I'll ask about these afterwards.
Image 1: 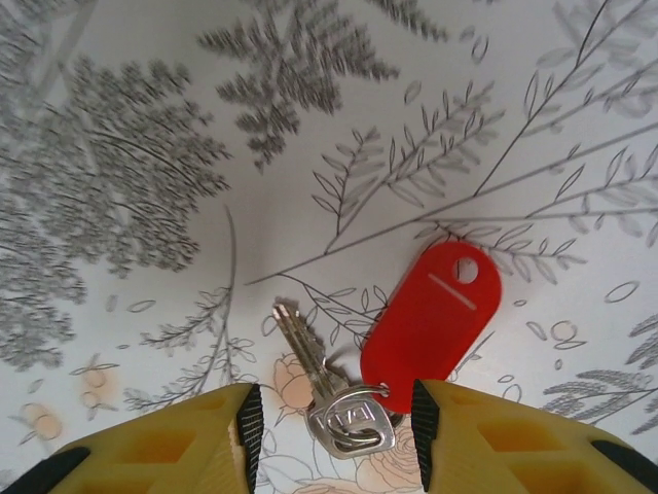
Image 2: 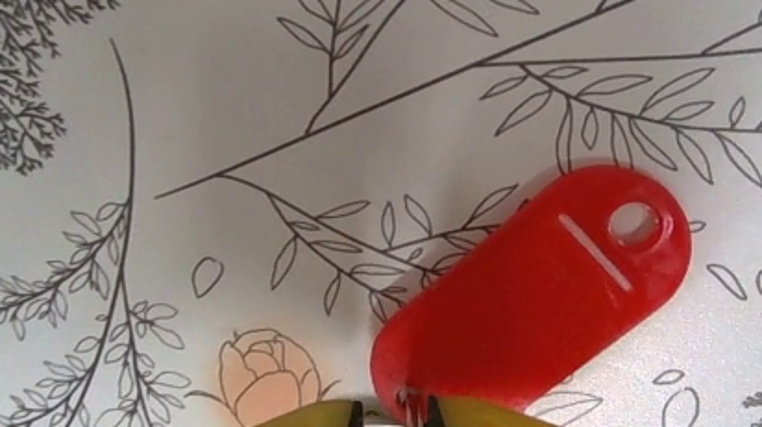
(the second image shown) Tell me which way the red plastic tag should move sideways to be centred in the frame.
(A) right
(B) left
B
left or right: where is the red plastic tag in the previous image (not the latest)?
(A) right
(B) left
A
